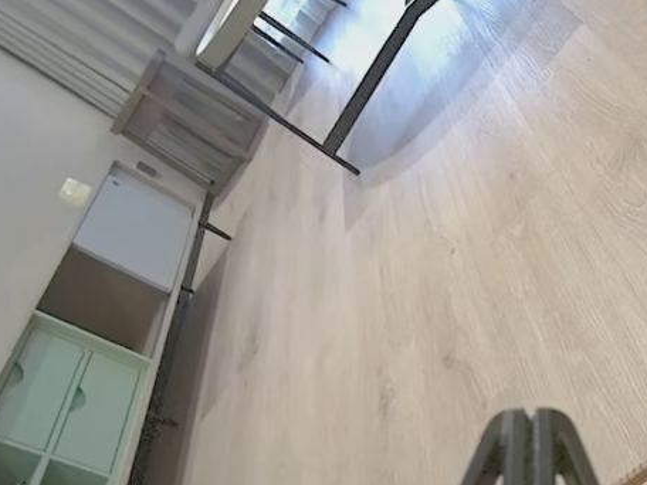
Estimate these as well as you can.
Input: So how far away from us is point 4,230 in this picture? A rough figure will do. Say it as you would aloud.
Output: eleven feet
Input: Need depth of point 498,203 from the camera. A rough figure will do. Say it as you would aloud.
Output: four feet
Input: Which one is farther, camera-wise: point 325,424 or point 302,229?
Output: point 302,229
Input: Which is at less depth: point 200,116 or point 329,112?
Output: point 329,112
